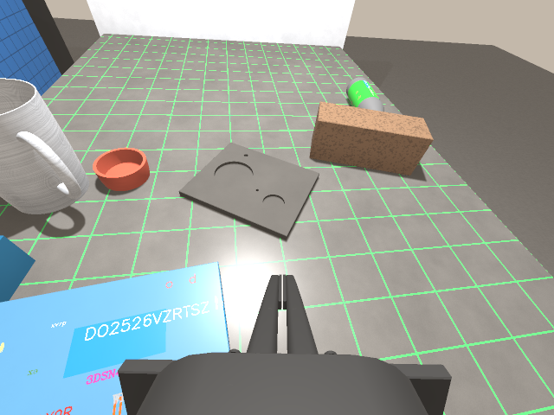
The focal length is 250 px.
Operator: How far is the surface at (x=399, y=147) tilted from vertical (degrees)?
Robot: 0
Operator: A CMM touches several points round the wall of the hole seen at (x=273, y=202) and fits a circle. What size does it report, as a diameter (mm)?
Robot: 27
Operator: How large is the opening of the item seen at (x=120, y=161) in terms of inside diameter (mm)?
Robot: 52
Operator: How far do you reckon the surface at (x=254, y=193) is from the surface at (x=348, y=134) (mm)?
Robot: 157
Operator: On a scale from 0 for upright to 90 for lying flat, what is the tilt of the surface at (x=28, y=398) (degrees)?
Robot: 90
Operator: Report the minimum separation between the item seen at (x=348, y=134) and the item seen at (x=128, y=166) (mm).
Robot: 228
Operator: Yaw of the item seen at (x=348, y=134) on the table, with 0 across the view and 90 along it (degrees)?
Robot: 9
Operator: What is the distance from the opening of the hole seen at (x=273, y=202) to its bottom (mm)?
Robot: 3
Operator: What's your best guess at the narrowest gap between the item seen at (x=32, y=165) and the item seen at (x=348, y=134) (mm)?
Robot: 285
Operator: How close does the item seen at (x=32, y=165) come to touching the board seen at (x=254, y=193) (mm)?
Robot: 95
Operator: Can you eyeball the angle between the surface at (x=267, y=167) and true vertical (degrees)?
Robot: 90
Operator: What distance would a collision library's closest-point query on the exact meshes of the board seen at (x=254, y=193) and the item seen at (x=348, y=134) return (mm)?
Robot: 35
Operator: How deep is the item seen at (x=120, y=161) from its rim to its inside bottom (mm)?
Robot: 20
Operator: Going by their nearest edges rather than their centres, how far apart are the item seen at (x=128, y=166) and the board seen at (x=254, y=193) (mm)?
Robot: 52
